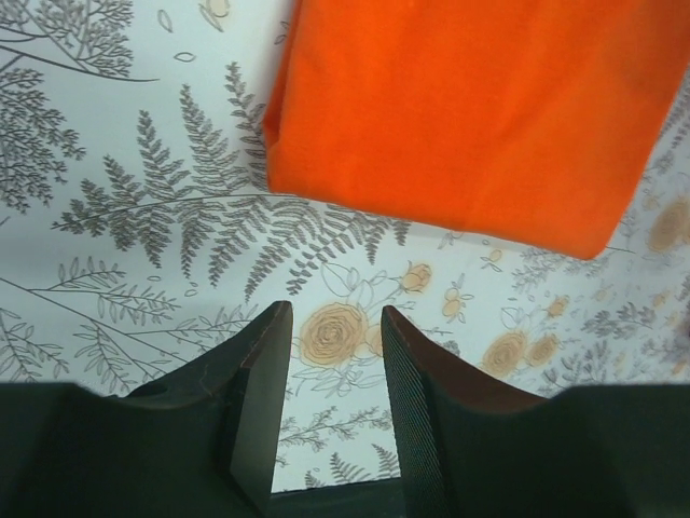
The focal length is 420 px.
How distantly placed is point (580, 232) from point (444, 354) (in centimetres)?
19.4

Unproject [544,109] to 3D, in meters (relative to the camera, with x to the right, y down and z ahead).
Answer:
(0.098, -0.072, 0.197)

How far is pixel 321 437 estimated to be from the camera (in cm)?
25.9

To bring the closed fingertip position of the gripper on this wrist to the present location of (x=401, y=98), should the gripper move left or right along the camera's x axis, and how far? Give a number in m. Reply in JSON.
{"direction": "right", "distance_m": 0.028}

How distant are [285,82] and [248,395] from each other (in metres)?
0.129

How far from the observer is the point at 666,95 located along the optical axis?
0.227 metres

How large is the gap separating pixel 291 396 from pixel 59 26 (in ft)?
0.629

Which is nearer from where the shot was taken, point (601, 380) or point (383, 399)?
point (383, 399)

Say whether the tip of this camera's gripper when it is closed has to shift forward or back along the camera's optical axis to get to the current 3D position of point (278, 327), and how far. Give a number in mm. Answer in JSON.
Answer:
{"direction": "back", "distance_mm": 28}

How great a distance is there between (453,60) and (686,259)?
327mm

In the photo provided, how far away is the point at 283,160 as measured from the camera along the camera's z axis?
0.156 m

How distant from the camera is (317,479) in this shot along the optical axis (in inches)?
10.78

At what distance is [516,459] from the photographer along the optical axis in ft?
0.141

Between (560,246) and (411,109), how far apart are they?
13.6 centimetres

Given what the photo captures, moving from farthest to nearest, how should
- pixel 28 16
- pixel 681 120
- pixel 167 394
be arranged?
pixel 681 120, pixel 28 16, pixel 167 394

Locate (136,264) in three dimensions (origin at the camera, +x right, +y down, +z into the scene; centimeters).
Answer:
(-8.2, 0.1, 17.2)

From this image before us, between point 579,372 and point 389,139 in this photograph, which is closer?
point 389,139

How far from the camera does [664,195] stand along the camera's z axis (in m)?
0.311

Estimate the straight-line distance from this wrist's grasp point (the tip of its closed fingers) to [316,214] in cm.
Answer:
6.3

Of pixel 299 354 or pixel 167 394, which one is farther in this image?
pixel 299 354

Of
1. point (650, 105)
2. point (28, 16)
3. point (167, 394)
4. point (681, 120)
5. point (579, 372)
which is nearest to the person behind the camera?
point (167, 394)

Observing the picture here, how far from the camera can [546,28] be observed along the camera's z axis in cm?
18.2

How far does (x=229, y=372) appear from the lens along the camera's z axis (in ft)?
0.278

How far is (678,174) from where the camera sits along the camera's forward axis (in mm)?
307

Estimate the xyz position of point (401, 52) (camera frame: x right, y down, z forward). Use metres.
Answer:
(0.026, -0.083, 0.165)

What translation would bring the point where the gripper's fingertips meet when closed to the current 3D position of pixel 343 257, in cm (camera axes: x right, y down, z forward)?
(0.5, -2.1, 6.4)

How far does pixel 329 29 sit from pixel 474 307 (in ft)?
0.616
